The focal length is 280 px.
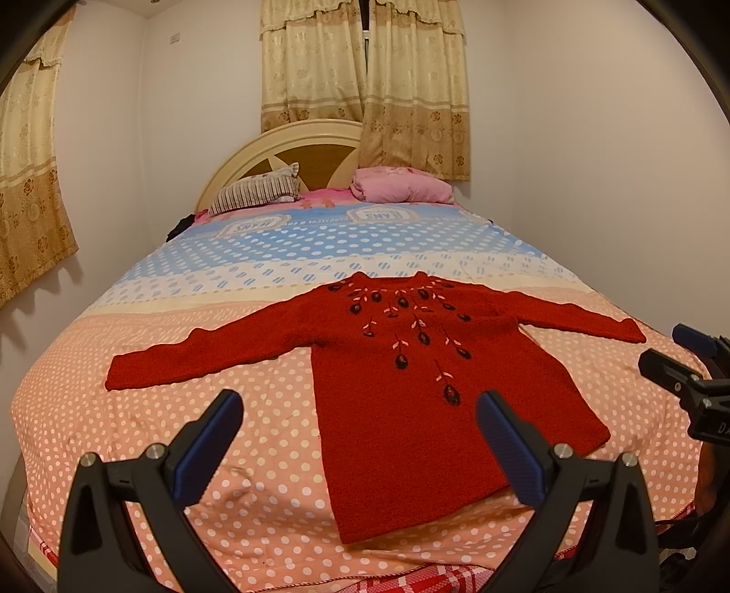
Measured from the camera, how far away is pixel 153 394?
0.326 meters

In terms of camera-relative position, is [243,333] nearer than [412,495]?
No

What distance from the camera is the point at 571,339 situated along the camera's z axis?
1.306 ft

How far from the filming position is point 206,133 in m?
1.548

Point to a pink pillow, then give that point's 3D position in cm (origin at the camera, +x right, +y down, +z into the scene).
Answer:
[402, 187], at (24.9, -67.4, 141.0)

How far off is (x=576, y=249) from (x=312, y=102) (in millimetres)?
2031

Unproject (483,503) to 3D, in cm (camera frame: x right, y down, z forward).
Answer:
(13.1, 19.9, 21.7)

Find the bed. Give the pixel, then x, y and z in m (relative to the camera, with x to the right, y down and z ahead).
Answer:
(137, 438), at (-0.292, 0.170, 0.257)

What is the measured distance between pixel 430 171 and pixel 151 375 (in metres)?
1.987

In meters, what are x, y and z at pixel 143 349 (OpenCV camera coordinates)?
(-0.404, 0.073, 0.414)

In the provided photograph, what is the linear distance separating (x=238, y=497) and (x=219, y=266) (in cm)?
66.3

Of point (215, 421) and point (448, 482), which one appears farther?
point (448, 482)

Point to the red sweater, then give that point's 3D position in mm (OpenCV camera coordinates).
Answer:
[411,388], at (69, 98, 340)

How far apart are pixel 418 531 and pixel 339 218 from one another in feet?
3.657

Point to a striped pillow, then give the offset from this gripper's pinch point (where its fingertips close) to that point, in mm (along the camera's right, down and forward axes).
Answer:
[258, 189], offset (-608, -786, 1412)

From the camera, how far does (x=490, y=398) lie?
97 mm

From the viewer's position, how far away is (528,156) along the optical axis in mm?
1595

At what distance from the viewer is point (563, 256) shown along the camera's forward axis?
152.0 cm

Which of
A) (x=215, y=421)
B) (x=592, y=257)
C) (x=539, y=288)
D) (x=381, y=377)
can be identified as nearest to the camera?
(x=215, y=421)

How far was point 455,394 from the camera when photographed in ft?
1.064

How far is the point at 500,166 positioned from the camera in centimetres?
180.4
